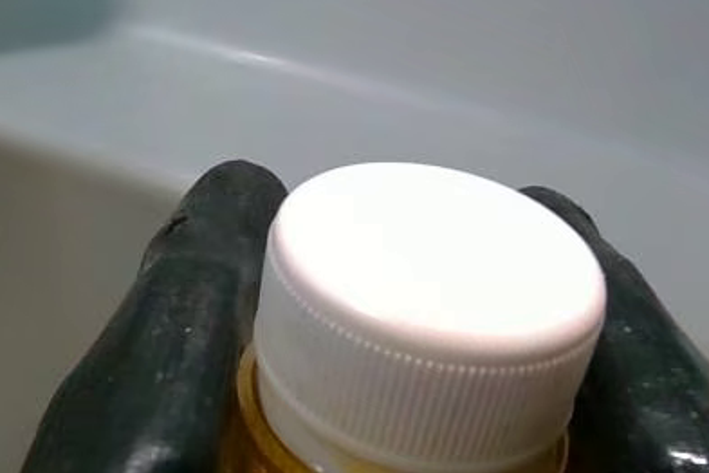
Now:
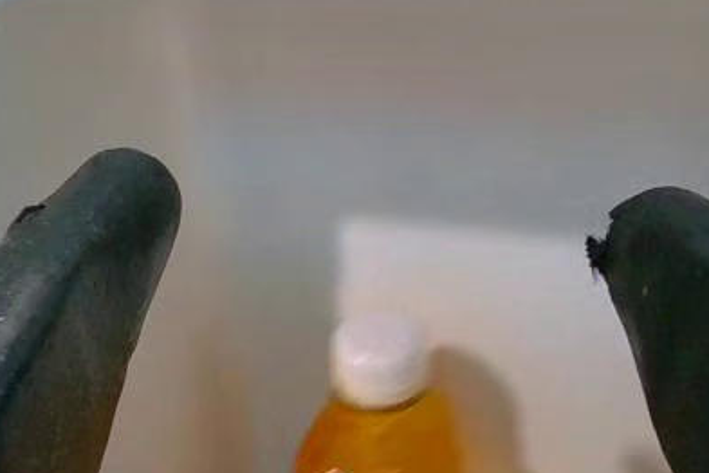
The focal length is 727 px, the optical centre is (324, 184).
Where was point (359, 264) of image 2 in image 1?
hidden
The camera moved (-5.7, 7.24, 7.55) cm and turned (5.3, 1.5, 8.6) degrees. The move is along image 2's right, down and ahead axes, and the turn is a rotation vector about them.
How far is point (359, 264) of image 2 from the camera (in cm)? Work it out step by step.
Same point in image 1: hidden, so can't triangulate
Estimated depth ≈ 24.5 cm
